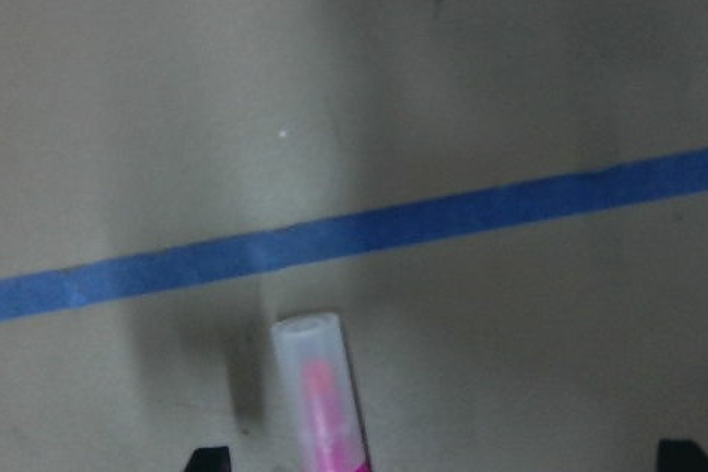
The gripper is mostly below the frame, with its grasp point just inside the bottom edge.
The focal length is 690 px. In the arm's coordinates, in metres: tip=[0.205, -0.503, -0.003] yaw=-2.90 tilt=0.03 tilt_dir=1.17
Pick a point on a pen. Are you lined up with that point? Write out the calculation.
Pen: at (334, 447)
Spot straight below the gripper: (437, 440)
Error right in the image ≈ -0.026 m
Error up in the image ≈ 0.000 m
Image right, in the arm's axes = (cos(yaw), sin(yaw)) = (cos(-2.90), sin(-2.90)) = (-0.971, -0.239)
Image up, in the arm's axes = (-sin(yaw), cos(yaw)) = (0.239, -0.971)
Move = error right · image right + error up · image up = -0.026 · (-0.971, -0.239) + 0.000 · (0.239, -0.971) = (0.025, 0.006) m
Target = tip + move = (0.205, -0.503) + (0.025, 0.006) = (0.230, -0.497) m
Length of the move = √(0.025² + 0.006²) = 0.026 m
Lined up (within 0.02 m)? 0.026 ≥ 0.02, so no
